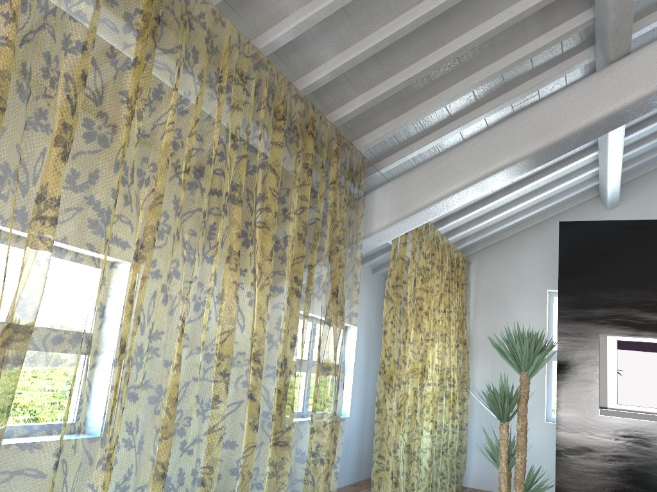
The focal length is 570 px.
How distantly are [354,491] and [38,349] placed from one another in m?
3.84

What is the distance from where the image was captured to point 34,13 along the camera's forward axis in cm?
446

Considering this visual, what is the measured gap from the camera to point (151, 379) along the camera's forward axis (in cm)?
679

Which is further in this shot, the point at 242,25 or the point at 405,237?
the point at 405,237

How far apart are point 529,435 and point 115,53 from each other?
21.4ft

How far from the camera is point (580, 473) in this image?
449 centimetres

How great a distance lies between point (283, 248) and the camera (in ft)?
26.2

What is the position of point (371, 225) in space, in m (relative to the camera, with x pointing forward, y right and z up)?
(4.00, 0.30, 0.15)

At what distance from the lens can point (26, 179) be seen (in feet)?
21.9

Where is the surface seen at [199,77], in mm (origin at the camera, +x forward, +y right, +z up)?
(7115, -1617, 2106)

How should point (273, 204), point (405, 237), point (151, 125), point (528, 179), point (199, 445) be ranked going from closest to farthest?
point (528, 179) < point (199, 445) < point (151, 125) < point (273, 204) < point (405, 237)

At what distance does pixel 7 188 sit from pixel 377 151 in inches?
186

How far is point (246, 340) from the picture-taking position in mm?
7324

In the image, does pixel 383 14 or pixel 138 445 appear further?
pixel 138 445

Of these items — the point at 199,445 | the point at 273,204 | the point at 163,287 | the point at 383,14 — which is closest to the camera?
the point at 383,14

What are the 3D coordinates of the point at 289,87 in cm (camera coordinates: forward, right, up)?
(778, -54, 217)

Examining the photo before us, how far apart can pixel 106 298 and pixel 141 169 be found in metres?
1.68

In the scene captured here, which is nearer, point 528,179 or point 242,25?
point 242,25

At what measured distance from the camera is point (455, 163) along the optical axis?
151 inches

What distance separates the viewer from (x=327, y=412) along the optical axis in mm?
10749

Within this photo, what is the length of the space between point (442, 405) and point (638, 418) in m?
13.6

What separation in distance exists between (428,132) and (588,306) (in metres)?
2.05

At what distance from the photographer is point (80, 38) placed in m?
6.79
